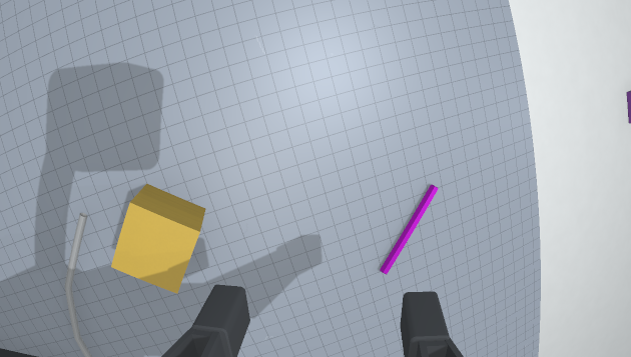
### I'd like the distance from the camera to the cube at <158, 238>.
The camera is 15 centimeters from the cube at <158, 238>.

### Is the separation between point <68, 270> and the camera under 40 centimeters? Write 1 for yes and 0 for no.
1

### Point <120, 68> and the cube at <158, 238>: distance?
Somewhere around 8 centimeters.

